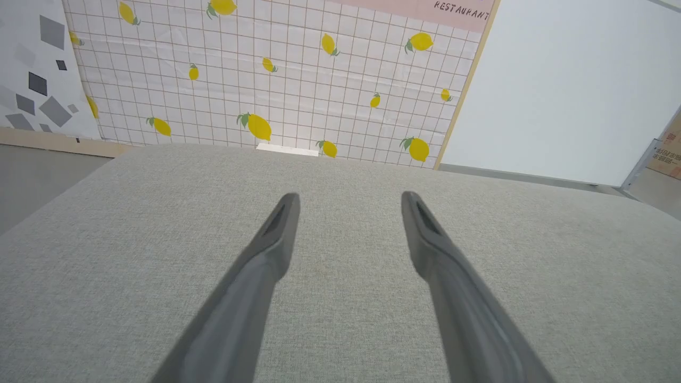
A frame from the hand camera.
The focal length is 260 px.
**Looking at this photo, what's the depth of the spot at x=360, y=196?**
I'd estimate 360 millimetres.

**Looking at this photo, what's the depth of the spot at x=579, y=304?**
I'd estimate 250 millimetres.

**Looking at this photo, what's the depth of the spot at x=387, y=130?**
I'd estimate 950 millimetres.

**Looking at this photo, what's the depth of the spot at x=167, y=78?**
I'd estimate 841 millimetres.

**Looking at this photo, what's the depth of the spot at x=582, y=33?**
I'd estimate 939 millimetres.

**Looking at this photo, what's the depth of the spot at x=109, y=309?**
I'd estimate 190 millimetres.

